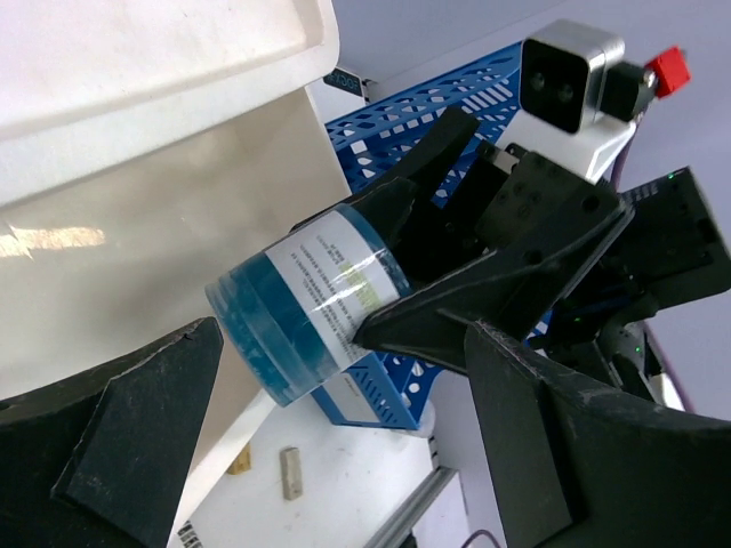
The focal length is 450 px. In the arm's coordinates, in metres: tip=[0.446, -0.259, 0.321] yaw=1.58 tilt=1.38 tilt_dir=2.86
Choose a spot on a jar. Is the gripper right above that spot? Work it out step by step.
Jar: pixel (308, 303)
Spot straight below the gripper: (263, 340)
Offset right in the image ≈ 0.007 m
Offset up in the image ≈ 0.014 m
Image right, in the arm's axes = (cos(yaw), sin(yaw)) = (cos(1.58), sin(1.58)) = (-0.009, 1.000)
Image up, in the arm's axes = (-sin(yaw), cos(yaw)) = (-1.000, -0.009)
Move = offset right × image right + offset up × image up = 0.007 × (-0.009, 1.000) + 0.014 × (-1.000, -0.009) = (-0.014, 0.007) m
New position = tip + move = (0.446, -0.259) + (-0.014, 0.007) = (0.432, -0.252) m
Distance to move = √((-0.014)² + 0.007²) = 0.016 m
Lined up (within 0.02 m)? 0.016 < 0.02, so yes
